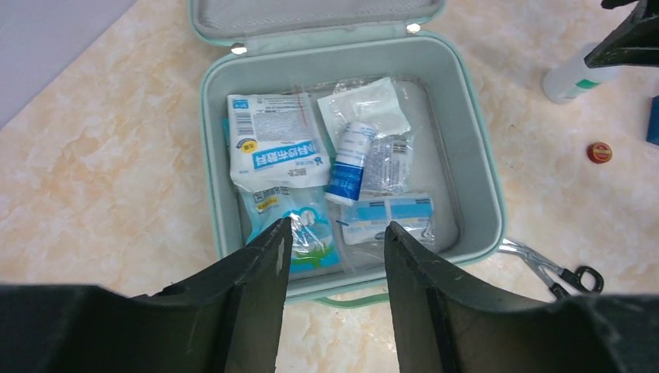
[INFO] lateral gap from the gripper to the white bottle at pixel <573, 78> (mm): right 270
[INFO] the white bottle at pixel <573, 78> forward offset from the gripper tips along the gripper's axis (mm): 257
